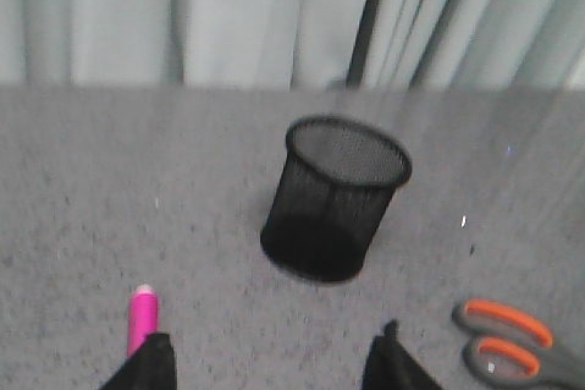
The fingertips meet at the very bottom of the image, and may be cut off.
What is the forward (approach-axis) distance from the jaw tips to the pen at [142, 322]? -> 21.0 cm
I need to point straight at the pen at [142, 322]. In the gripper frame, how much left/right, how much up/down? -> 7.4 cm left, 11.6 cm down
